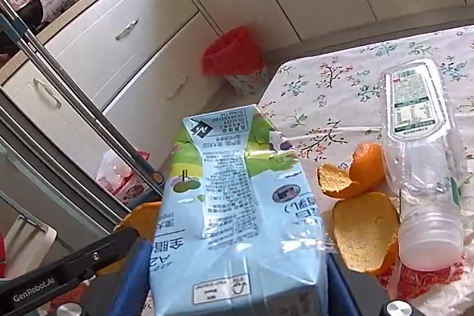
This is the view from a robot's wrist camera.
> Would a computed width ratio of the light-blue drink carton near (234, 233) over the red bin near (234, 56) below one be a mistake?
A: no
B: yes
A
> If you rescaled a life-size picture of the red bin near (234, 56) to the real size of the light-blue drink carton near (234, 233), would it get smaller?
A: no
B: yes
B
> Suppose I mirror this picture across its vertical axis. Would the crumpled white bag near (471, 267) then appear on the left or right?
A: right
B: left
B
